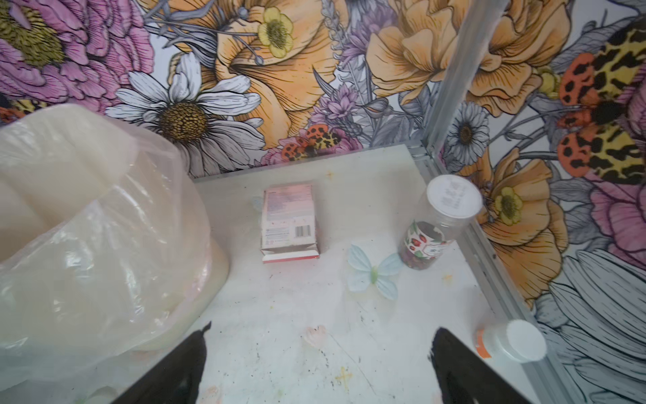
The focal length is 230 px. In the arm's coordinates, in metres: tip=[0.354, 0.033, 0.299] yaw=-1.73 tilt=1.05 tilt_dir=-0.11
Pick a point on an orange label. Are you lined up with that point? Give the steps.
Orange label: at (480, 344)
Where the gripper would land if it went straight down: (335, 363)
Error right in the image ≈ 0.206 m
Error up in the image ≈ 0.021 m
Image right, in the arm's axes = (cos(yaw), sin(yaw)) = (cos(-1.73), sin(-1.73)) = (-0.159, -0.987)
Image up, in the arm's axes = (-sin(yaw), cos(yaw)) = (0.987, -0.159)
Move = error right × image right + error up × image up = 0.206 × (-0.159, -0.987) + 0.021 × (0.987, -0.159) = (-0.012, -0.207) m
Target = tip + move = (0.354, 0.033) + (-0.012, -0.207) = (0.342, -0.174) m
Length of the move = √((-0.012)² + (-0.207)²) = 0.207 m
Lined up (within 0.02 m)? 0.207 ≥ 0.02, so no
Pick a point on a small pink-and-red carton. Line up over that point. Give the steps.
Small pink-and-red carton: at (289, 224)
Where the gripper would land if it went straight down: (335, 363)
Error right in the image ≈ -0.077 m
Error up in the image ≈ 0.200 m
Image right, in the arm's axes = (cos(yaw), sin(yaw)) = (cos(-1.73), sin(-1.73)) = (-0.159, -0.987)
Image up, in the arm's axes = (-sin(yaw), cos(yaw)) = (0.987, -0.159)
Move = error right × image right + error up × image up = -0.077 × (-0.159, -0.987) + 0.200 × (0.987, -0.159) = (0.210, 0.044) m
Target = tip + move = (0.354, 0.033) + (0.210, 0.044) = (0.564, 0.077) m
Length of the move = √(0.210² + 0.044²) = 0.215 m
Lined up before the move (within 0.02 m)? 0.215 ≥ 0.02, so no
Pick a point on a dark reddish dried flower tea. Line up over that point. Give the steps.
Dark reddish dried flower tea: at (416, 259)
Where the gripper would land if it went straight down: (335, 363)
Error right in the image ≈ 0.138 m
Error up in the image ≈ 0.136 m
Image right, in the arm's axes = (cos(yaw), sin(yaw)) = (cos(-1.73), sin(-1.73)) = (-0.159, -0.987)
Image up, in the arm's axes = (-sin(yaw), cos(yaw)) = (0.987, -0.159)
Move = error right × image right + error up × image up = 0.138 × (-0.159, -0.987) + 0.136 × (0.987, -0.159) = (0.112, -0.158) m
Target = tip + move = (0.354, 0.033) + (0.112, -0.158) = (0.466, -0.125) m
Length of the move = √(0.112² + (-0.158)²) = 0.194 m
Lined up before the move (within 0.02 m)? 0.194 ≥ 0.02, so no
